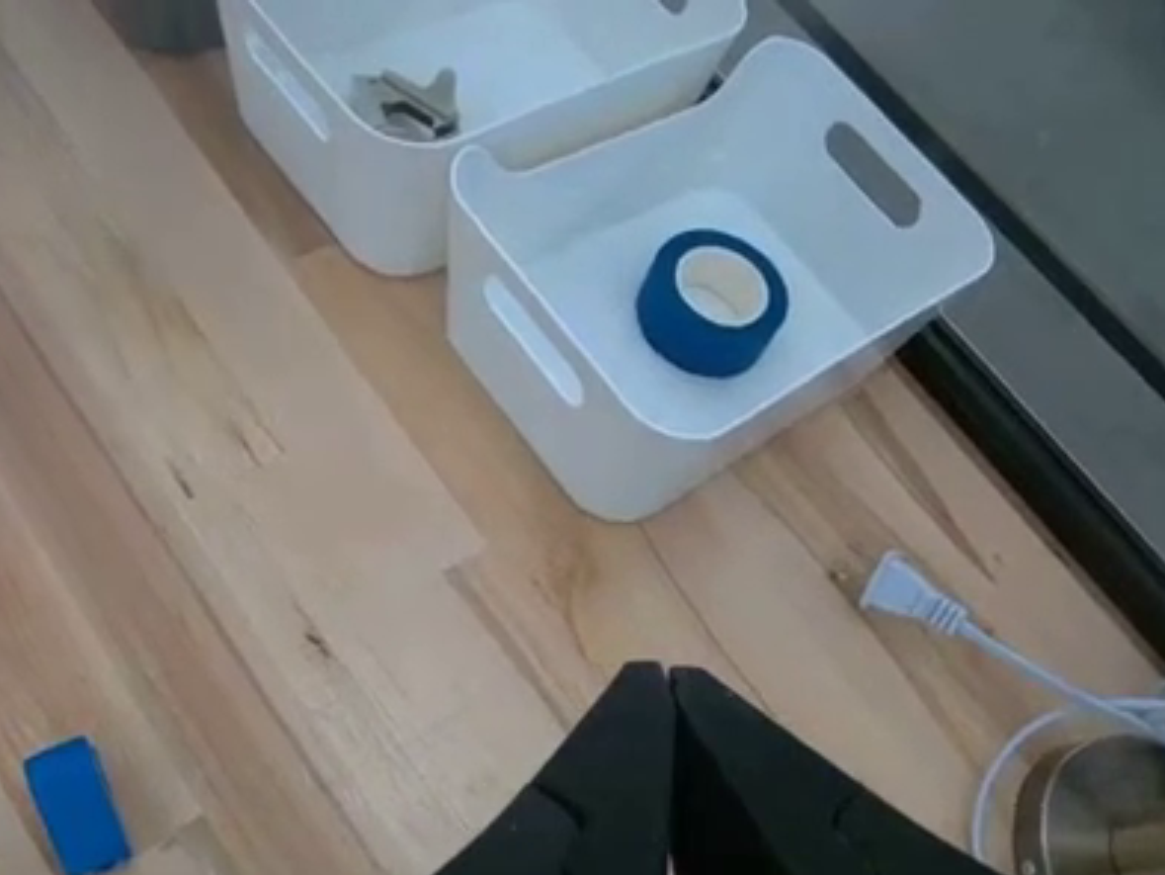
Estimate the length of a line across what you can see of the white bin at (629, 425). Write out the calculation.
Actual size ≈ 20.6 cm
Edges: (485, 381), (886, 122)
Apparent size = √((886 - 485)² + (381 - 122)²) = 477 px
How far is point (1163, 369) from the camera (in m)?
1.78
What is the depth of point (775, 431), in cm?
39.9
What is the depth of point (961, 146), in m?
1.93
